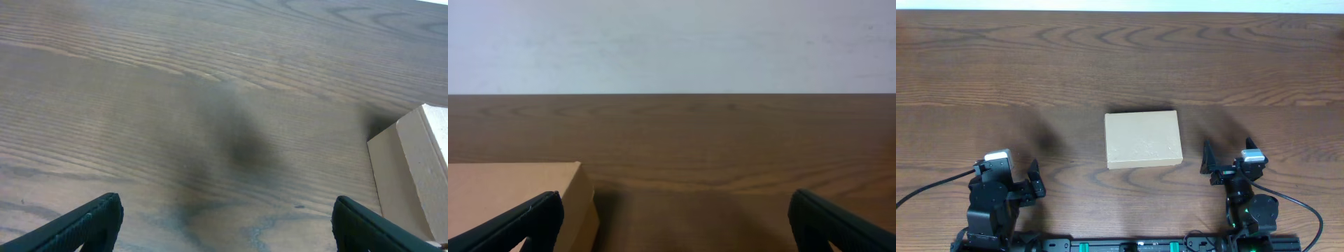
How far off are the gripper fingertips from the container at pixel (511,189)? 17.3 centimeters
